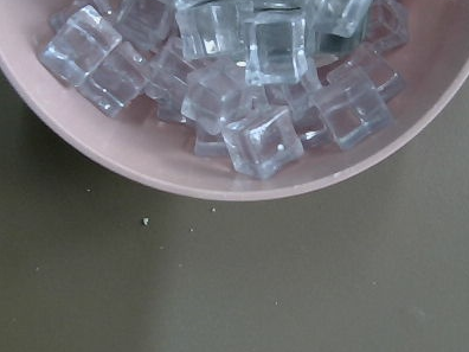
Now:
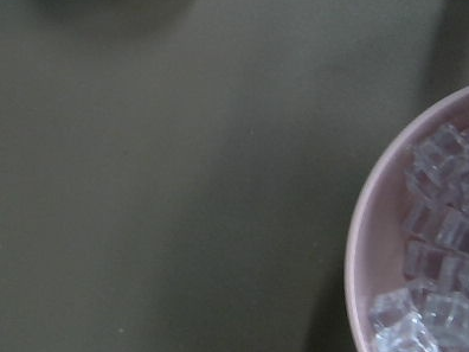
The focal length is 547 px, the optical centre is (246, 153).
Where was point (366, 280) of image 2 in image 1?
out of view
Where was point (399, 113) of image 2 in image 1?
out of view
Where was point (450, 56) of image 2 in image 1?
out of view
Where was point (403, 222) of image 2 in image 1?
out of view
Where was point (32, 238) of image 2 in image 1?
out of view
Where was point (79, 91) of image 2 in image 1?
out of view
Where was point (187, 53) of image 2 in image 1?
out of view
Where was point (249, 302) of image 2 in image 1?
out of view
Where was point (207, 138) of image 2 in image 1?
out of view
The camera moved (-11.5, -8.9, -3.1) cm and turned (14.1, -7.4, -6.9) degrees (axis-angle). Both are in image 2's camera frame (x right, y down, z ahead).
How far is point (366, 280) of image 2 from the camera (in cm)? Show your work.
In image 1: out of view, so can't triangulate
Depth by eye ≈ 29.1 cm
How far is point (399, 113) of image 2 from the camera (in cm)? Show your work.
In image 1: out of view, so can't triangulate
Depth by eye ≈ 36.3 cm
